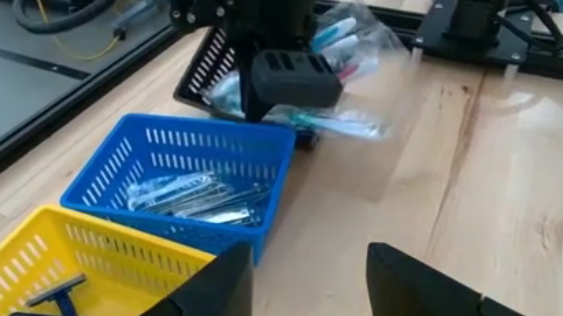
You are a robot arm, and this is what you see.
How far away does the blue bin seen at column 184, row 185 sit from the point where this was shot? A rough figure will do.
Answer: about 15 inches
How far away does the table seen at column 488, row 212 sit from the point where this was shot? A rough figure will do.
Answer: about 14 inches
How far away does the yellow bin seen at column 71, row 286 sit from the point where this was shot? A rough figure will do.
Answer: about 12 inches
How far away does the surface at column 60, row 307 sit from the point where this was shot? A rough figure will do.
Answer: about 12 inches
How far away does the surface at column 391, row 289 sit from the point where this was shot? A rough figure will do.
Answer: about 3 inches
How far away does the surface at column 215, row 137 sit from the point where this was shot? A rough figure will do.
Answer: about 15 inches
